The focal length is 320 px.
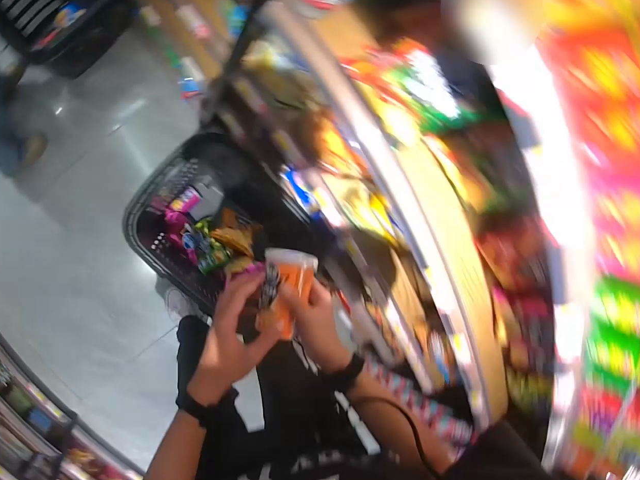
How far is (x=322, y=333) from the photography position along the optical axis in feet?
1.292

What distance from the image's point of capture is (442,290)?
56.0 cm

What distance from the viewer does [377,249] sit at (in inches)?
31.73

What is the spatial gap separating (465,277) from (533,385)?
0.405 meters

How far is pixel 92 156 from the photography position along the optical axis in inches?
38.32

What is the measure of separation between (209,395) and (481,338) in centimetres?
58.5

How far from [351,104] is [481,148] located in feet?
0.672

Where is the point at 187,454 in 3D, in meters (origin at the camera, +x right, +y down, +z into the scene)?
(-0.162, 0.273, 0.308)

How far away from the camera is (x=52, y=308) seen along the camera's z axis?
1.034 meters

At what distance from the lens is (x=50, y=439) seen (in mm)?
722

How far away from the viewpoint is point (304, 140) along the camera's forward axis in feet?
2.178

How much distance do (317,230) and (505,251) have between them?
580 mm

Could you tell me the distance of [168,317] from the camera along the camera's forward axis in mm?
1097

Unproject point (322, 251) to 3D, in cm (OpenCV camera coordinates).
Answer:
(0.8, 3.6, 103.2)

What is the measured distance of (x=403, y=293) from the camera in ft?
2.779

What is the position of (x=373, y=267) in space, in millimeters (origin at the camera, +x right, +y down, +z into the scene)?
(139, 71, 816)

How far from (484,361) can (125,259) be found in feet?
4.096
